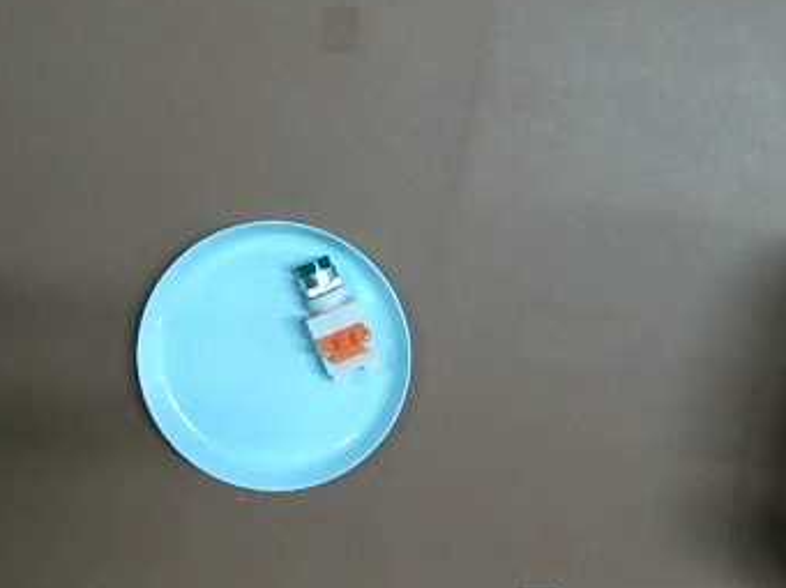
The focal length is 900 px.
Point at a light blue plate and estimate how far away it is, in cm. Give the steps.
Pixel: (240, 390)
Opposite edges: (137, 356), (409, 356)
Size in the image = 409 - 137 = 272 px
Physical size ≈ 18.4 cm
Distance = focal length × physical size / size in the image = 900 × 18.4 / 272 = 60.9 cm
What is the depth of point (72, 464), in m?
0.628
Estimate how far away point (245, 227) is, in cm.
59.5
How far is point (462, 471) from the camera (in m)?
0.620
